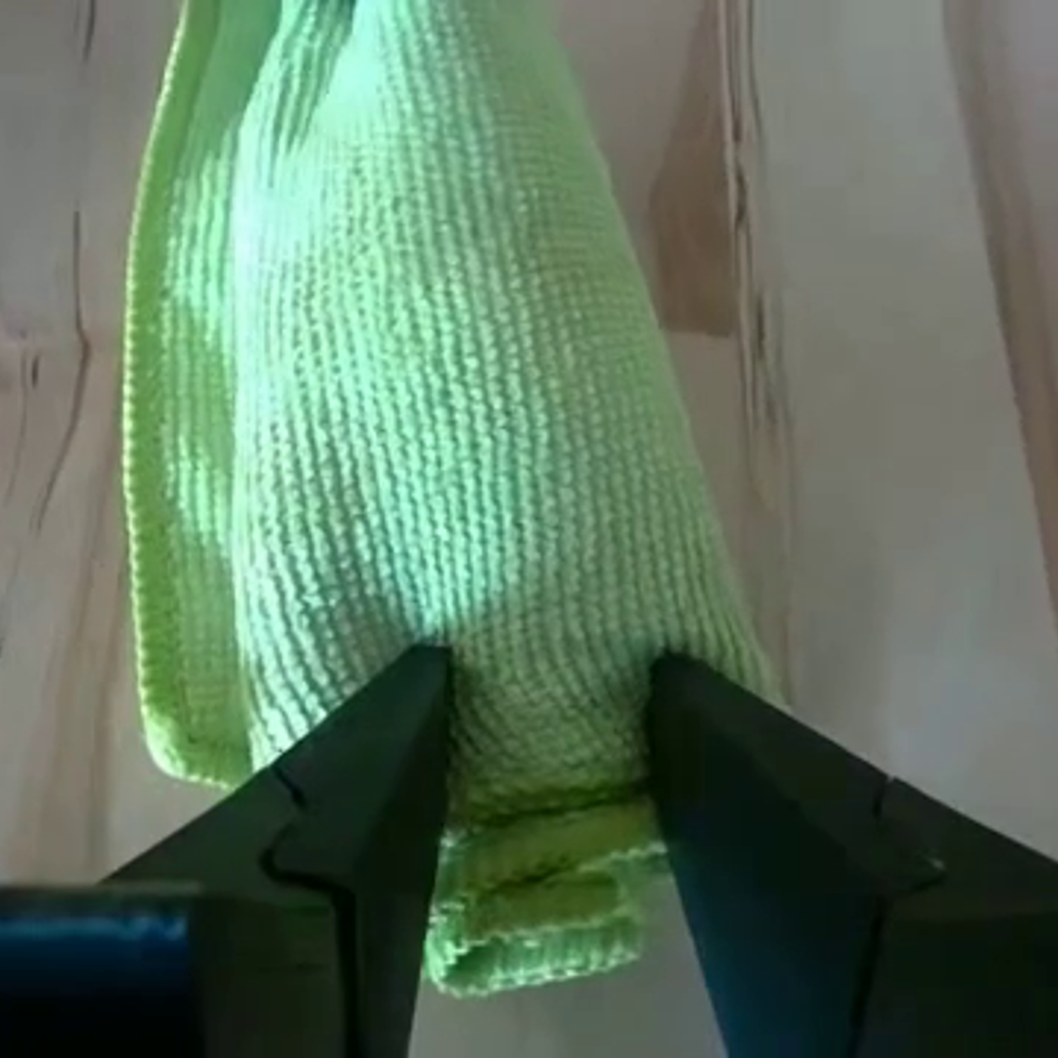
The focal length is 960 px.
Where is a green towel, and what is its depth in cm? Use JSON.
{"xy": [415, 480], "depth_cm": 10.7}
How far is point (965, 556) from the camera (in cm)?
15.7
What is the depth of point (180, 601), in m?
0.12
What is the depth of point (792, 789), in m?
0.07
